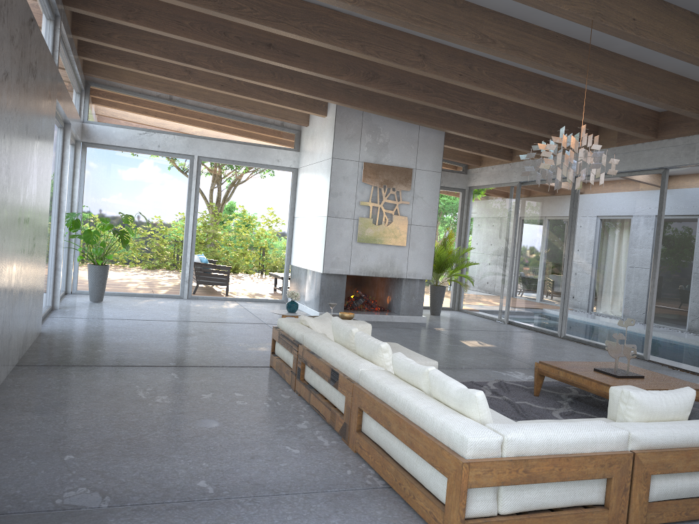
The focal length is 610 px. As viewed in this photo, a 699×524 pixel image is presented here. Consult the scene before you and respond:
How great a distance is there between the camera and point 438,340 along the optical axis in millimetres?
8839

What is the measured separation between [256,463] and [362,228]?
6.91 m

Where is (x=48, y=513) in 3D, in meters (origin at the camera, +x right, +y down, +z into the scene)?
(-1.37, 1.15, 2.76)

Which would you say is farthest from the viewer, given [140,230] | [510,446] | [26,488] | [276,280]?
[276,280]

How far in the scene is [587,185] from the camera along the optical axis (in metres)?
9.99

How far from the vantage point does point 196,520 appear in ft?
9.20

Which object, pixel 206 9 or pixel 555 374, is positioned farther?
pixel 206 9

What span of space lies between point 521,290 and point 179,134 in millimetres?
7012

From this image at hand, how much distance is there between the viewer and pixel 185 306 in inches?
407

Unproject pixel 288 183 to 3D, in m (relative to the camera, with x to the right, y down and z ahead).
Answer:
(-1.21, -1.56, 11.95)

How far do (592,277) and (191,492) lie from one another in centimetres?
820

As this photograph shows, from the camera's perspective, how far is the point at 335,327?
503cm

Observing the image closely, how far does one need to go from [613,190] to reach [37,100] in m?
7.99

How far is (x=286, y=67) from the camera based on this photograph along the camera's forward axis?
791cm

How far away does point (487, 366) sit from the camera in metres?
7.16

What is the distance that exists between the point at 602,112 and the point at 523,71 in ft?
4.42

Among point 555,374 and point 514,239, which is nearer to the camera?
point 555,374

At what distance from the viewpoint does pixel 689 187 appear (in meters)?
13.0

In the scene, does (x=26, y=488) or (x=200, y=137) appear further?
(x=200, y=137)

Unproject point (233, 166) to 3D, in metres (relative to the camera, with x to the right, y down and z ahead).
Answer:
(-2.22, -1.82, 11.55)

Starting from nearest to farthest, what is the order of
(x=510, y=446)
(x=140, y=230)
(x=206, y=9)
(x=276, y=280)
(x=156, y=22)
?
1. (x=510, y=446)
2. (x=206, y=9)
3. (x=156, y=22)
4. (x=140, y=230)
5. (x=276, y=280)

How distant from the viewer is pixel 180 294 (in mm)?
11325

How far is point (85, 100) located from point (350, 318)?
6.92 metres
